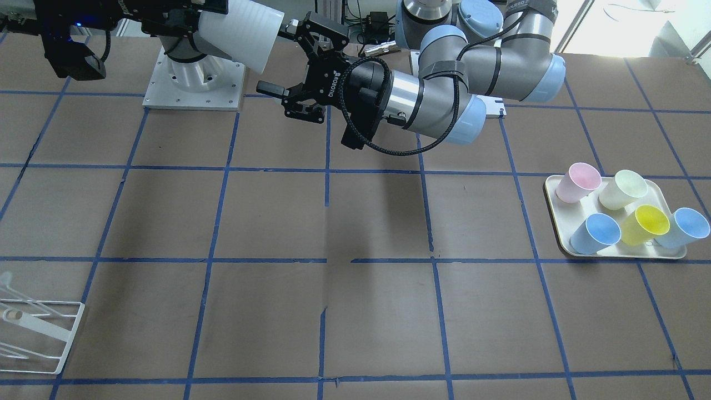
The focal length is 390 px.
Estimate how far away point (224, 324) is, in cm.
77.4
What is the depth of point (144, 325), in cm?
76.8
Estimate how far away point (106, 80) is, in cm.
109.0
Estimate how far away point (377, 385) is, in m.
0.732
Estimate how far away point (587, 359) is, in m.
0.772
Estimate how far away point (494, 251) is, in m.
0.879
